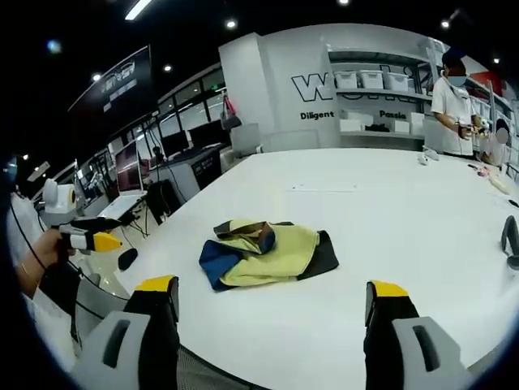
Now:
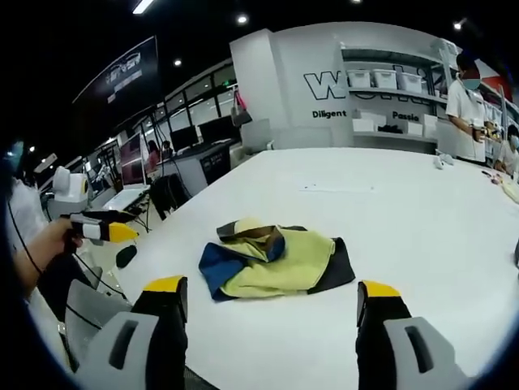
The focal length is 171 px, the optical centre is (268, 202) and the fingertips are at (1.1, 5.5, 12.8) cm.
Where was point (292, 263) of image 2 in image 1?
[282, 254]
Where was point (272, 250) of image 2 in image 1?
[265, 243]
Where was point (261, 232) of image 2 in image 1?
[254, 228]
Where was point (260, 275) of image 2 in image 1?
[255, 265]
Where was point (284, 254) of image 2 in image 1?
[274, 246]
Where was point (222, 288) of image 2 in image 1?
[221, 279]
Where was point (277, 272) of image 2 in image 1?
[269, 262]
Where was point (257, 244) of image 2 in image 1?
[251, 238]
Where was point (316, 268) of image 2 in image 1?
[303, 257]
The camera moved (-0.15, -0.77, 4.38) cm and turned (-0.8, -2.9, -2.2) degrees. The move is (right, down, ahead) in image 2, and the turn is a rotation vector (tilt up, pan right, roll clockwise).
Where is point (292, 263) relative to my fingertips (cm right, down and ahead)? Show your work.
Match in image 1: (282, 254)
Lens distortion: too large to triangulate
Depth ≈ 29.5 cm
Right of the camera ≈ 4.3 cm
Down from the camera ≈ 11.0 cm
From the fingertips = (right, down, depth) - fingertips = (4.3, 11.0, 29.5) - (1.1, 5.5, 12.8) = (3.2, 5.5, 16.7) cm
If I closed now, would that point be between the fingertips? no
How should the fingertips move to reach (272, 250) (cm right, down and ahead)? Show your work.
Match in image 1: (265, 243)
Lens distortion: small
Corrected for the turn = (265, 243) rotated by (0.8, 2.9, 2.2) degrees = (272, 241)
Disparity in y = 241 - 250 = -9 px, too small to triangulate
Depth ≈ 29.6 cm
Right of the camera ≈ 0.8 cm
Down from the camera ≈ 8.5 cm
From the fingertips = (right, down, depth) - fingertips = (0.8, 8.5, 29.6) - (1.1, 5.5, 12.8) = (-0.3, 3.0, 16.8) cm
If I closed now, would that point be between the fingertips? no
